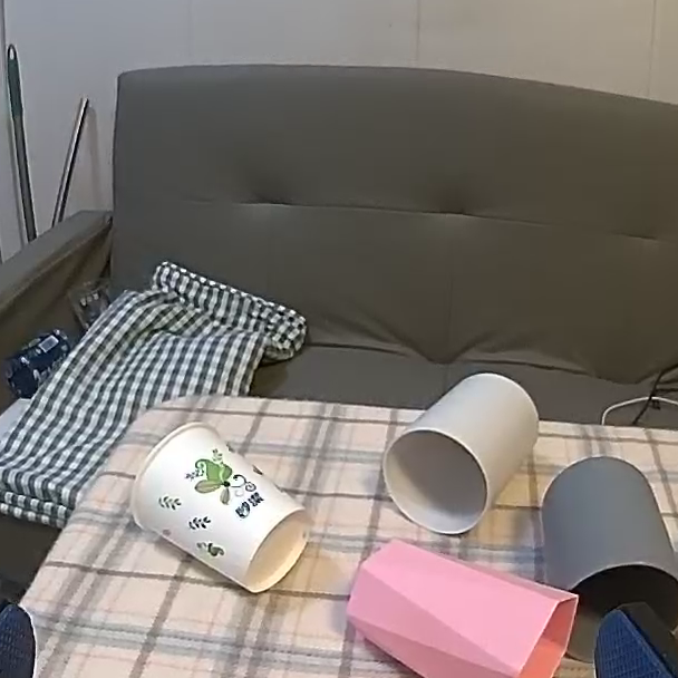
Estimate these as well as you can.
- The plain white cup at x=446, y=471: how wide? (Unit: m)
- 0.062 m
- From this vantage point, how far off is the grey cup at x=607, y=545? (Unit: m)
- 0.303 m
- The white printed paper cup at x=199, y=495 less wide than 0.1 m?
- yes
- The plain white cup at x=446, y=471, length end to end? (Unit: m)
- 0.113 m
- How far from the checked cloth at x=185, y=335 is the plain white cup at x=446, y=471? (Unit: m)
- 0.633 m
